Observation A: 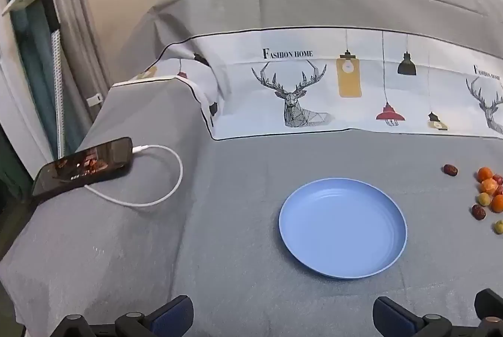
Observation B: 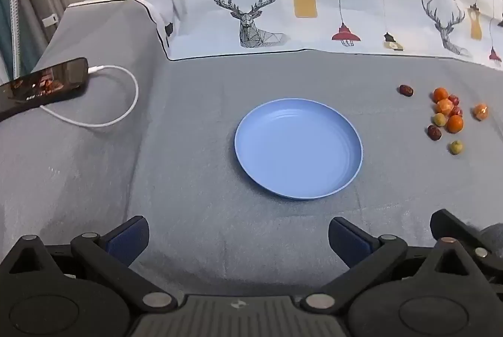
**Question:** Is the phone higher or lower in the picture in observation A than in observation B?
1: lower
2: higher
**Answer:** 1

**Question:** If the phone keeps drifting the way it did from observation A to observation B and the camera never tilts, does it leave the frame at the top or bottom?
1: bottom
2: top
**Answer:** 2

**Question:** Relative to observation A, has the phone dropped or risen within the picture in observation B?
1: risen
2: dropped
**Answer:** 1

